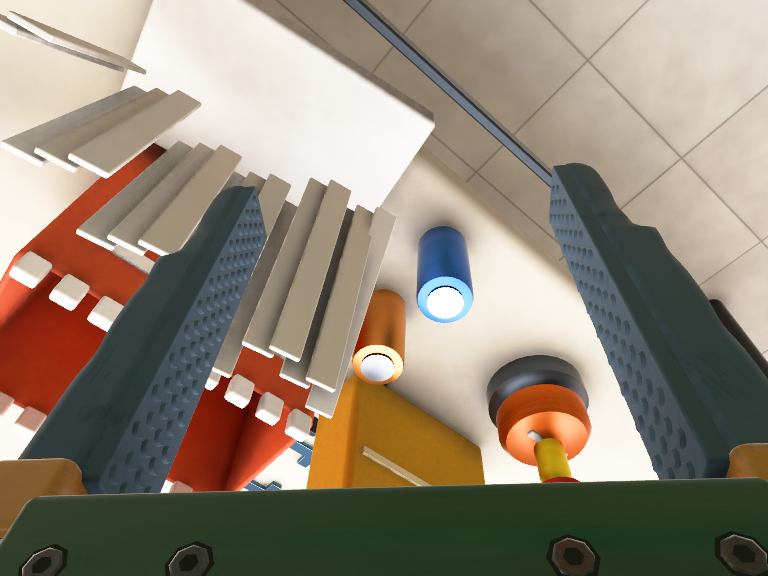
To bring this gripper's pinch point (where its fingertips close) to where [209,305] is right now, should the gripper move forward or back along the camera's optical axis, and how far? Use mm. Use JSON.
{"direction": "back", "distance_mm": 42}

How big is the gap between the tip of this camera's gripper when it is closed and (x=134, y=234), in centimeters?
14.4

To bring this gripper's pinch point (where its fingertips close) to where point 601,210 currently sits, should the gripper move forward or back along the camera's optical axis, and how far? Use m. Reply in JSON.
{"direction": "back", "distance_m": 0.034}

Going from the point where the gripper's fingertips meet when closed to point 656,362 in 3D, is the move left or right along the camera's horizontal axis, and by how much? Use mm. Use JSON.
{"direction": "right", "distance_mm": 37}

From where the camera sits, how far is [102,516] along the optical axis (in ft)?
0.21

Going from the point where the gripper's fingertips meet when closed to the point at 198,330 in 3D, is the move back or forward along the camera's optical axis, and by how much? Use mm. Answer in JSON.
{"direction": "back", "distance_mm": 49}

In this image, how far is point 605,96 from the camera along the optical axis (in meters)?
1.17

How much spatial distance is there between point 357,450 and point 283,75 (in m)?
0.31

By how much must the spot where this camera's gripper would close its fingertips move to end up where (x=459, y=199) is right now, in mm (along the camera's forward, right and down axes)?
(336, 59, -51)

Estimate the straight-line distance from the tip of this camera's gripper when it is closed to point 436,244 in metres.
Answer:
0.32

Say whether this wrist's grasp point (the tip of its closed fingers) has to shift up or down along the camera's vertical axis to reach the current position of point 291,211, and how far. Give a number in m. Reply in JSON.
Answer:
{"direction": "up", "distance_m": 0.027}

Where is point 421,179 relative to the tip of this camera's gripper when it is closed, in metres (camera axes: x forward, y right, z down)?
(0.324, 0.026, -0.066)

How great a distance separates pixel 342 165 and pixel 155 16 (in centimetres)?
16.2

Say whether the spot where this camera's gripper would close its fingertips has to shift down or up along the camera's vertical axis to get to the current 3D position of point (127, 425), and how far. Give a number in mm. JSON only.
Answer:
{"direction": "down", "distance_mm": 45}

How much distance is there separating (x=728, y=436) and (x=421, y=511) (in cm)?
4.5

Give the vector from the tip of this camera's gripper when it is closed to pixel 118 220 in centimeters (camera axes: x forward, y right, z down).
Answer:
(9.9, -12.5, -0.6)

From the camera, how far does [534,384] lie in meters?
0.57

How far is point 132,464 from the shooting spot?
3.53 inches

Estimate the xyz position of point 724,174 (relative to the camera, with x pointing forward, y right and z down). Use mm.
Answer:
(1249, 721, -240)

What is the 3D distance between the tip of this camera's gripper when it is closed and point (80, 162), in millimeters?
140
